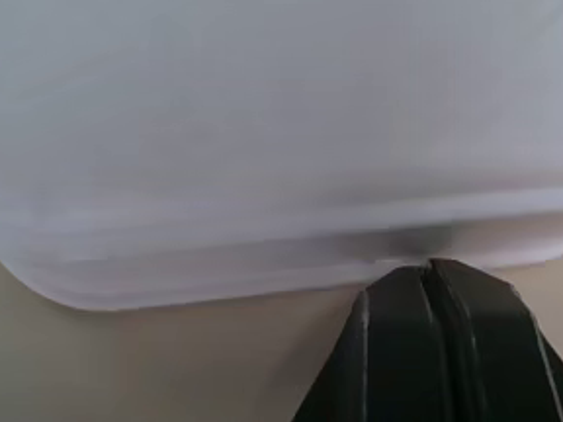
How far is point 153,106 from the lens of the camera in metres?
0.09

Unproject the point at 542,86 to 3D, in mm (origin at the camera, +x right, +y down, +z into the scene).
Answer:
(30, -14, 87)

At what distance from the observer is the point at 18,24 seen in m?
0.09

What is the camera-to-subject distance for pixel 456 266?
2.88 inches

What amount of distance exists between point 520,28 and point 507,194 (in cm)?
2.0

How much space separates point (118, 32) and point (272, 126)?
21mm

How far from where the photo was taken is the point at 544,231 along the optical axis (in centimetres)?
9.1

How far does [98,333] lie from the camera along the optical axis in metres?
0.10

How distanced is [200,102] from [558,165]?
41mm

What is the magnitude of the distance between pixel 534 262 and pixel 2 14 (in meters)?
0.07

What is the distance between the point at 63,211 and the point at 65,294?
0.71 inches

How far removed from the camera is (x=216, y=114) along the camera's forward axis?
0.09 meters

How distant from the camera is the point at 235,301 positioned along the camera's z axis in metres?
0.10

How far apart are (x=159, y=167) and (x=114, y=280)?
16 millimetres

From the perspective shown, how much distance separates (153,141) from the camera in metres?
0.09

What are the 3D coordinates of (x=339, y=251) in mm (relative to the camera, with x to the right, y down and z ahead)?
(7, 5, 88)

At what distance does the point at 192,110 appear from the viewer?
0.09 m

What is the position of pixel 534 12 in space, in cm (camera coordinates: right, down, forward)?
(3.0, -2.4, 9.0)
